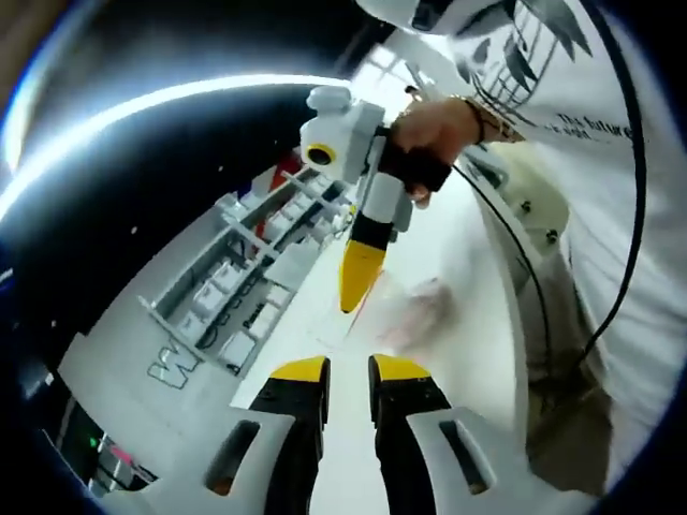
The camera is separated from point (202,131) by two hundred fifteen centimetres.
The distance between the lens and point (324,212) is three hundred ninety-two centimetres.
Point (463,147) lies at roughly nineteen centimetres from the camera.
